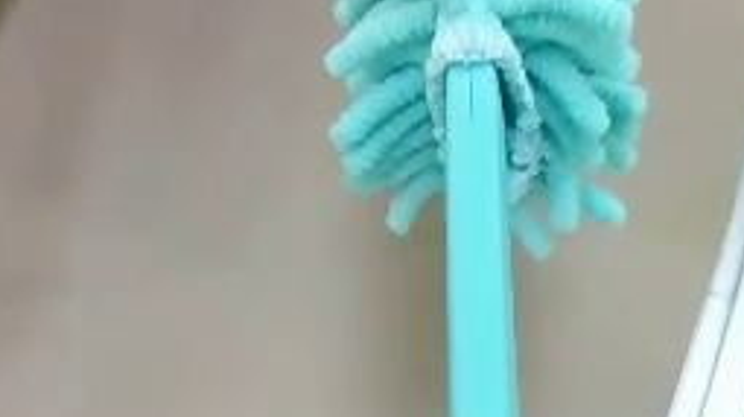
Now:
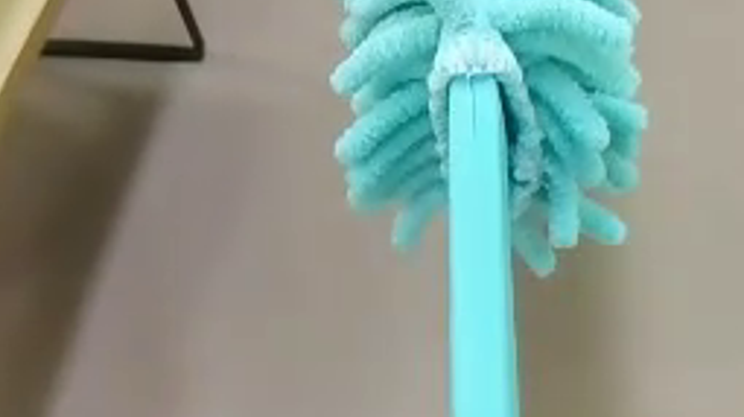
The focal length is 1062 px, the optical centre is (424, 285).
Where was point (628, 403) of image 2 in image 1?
hidden
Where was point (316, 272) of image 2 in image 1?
out of view
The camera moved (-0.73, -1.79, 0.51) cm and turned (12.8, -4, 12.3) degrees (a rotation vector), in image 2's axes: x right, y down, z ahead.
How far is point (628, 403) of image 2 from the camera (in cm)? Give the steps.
Match in image 1: hidden, so can't triangulate
Depth ≈ 52.6 cm
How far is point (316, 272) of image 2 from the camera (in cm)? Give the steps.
Match in image 1: out of view, so can't triangulate
Depth ≈ 57.9 cm
